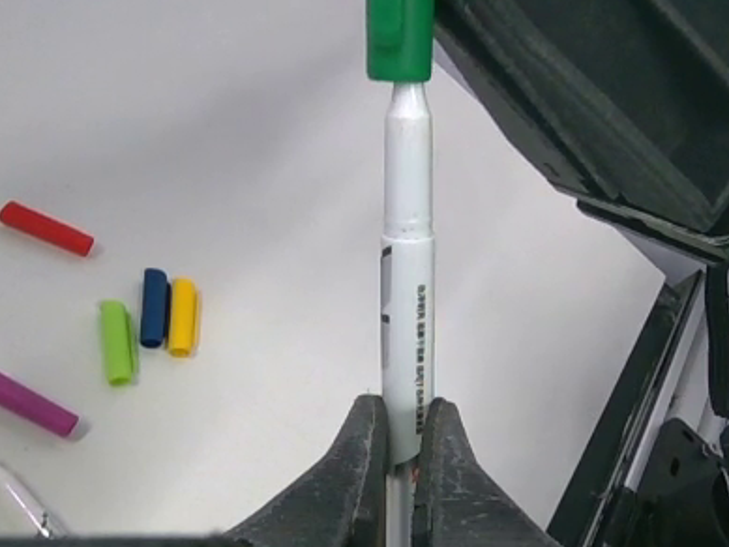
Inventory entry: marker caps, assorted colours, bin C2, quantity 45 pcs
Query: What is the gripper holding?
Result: The gripper is holding a white pen or marker with dark printing on its side.
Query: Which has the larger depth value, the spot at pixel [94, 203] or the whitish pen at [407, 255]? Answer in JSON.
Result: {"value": "spot at pixel [94, 203]"}
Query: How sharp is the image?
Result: The image is a little soft and grainy, but the main objects are clear enough to make out.
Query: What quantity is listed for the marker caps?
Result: The listed quantity is 45 pcs.
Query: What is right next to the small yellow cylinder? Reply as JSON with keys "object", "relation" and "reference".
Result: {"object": "dark blue cylinder", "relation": "next to", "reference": "yellow cylinder"}
